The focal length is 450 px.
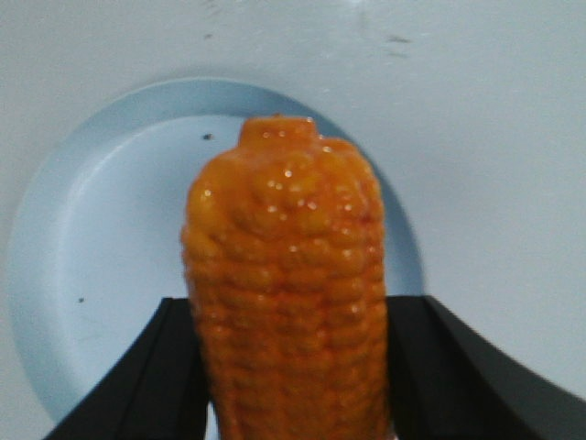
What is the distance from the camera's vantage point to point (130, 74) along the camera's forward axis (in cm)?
21.6

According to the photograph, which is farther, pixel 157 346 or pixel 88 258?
pixel 88 258

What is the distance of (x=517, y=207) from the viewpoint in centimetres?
20.1

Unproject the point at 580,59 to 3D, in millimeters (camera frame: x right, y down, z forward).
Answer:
(128, -66, 200)

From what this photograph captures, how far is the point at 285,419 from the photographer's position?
0.090 m

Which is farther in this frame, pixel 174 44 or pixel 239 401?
pixel 174 44

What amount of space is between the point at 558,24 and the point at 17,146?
0.843ft

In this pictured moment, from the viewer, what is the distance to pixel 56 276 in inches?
8.43

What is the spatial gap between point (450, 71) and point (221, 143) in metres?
0.109

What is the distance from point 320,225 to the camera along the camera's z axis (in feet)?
0.276

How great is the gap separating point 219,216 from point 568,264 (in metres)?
0.177

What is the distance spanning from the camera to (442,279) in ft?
0.663

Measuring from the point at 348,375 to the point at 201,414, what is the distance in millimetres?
31

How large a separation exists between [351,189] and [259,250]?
0.021 meters

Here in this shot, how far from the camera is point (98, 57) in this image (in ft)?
0.714

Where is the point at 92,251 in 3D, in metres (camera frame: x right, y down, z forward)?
(-0.093, 0.020, 0.213)

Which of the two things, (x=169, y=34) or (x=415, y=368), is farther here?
(x=169, y=34)

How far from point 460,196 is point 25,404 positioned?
0.739ft

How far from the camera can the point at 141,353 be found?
9.2 cm

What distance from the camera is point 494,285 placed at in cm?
20.0

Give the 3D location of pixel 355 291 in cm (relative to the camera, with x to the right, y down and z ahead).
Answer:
(1.3, 1.6, 8.8)
